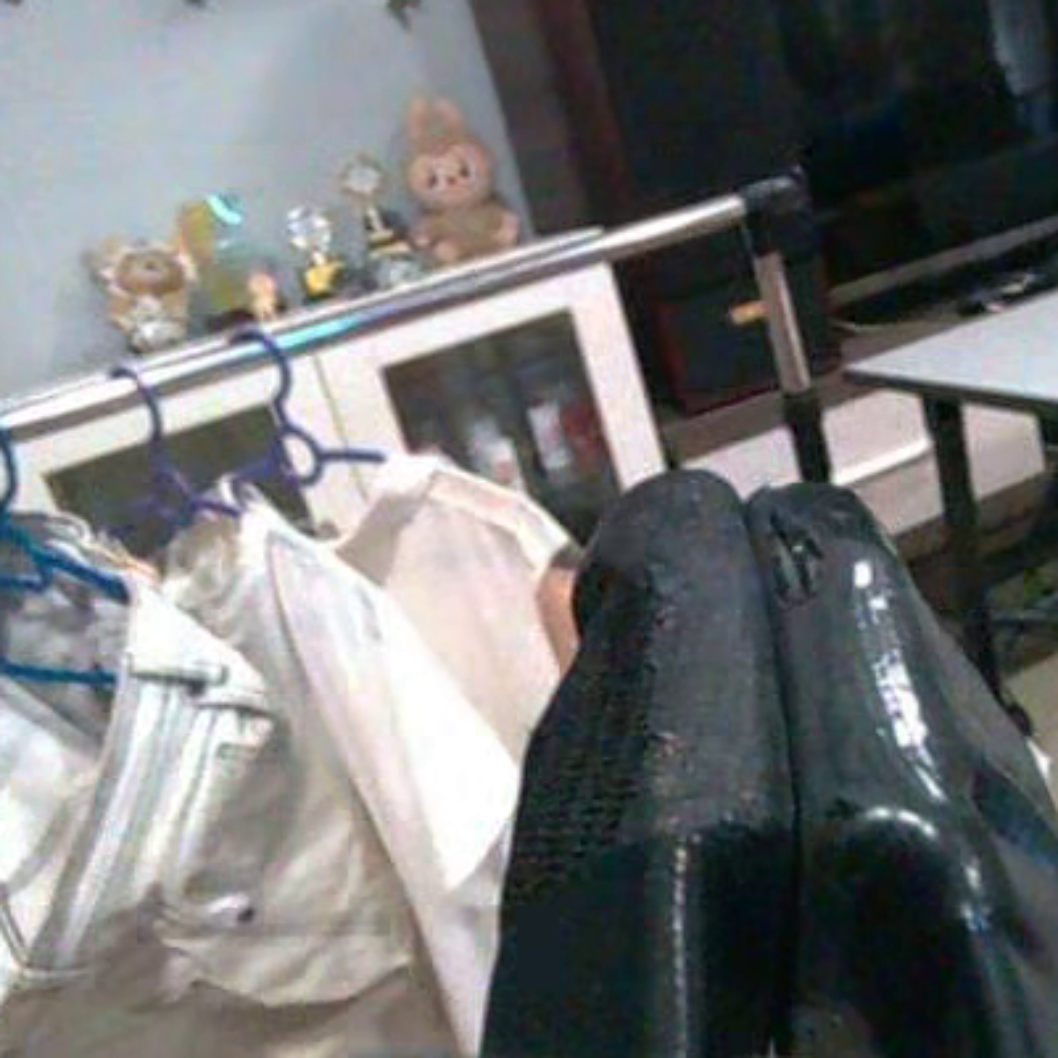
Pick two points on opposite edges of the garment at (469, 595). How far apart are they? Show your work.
Real size ≈ 10.9 cm
Edge pixels: (423, 635), (555, 522)
Size in pixels = √((555 - 423)² + (635 - 522)²) = 174 px
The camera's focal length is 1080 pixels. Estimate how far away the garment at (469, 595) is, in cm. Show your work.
Distance from the camera = focal length × real size / size in pixels = 1080 × 10.9 / 174 = 67.7 cm
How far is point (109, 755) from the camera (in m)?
0.553
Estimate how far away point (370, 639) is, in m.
0.617
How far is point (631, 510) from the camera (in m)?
0.085
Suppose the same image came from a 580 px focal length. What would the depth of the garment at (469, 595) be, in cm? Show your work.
Distance from the camera = focal length × real size / size in pixels = 580 × 10.9 / 174 = 36.3 cm
